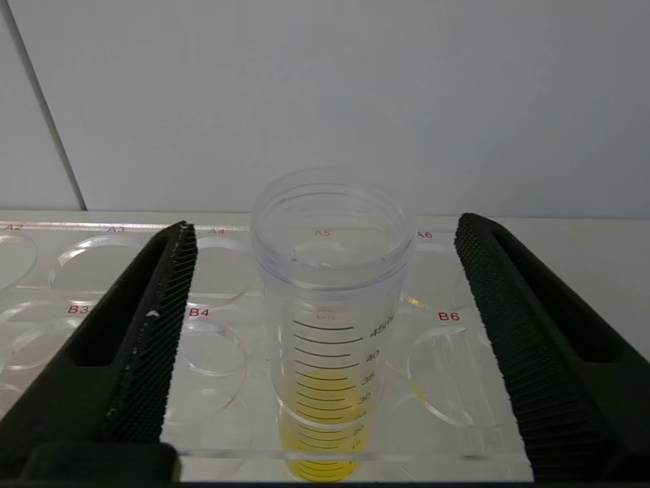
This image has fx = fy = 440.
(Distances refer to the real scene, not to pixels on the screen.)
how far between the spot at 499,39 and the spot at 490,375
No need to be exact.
About 16 centimeters.

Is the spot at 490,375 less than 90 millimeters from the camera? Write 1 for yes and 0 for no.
0

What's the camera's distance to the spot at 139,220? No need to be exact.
About 26 centimeters.

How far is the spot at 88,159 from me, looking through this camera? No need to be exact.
About 25 centimeters.

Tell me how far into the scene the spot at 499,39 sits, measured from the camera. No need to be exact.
About 22 centimeters.

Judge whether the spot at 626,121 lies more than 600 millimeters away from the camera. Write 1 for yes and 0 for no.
0

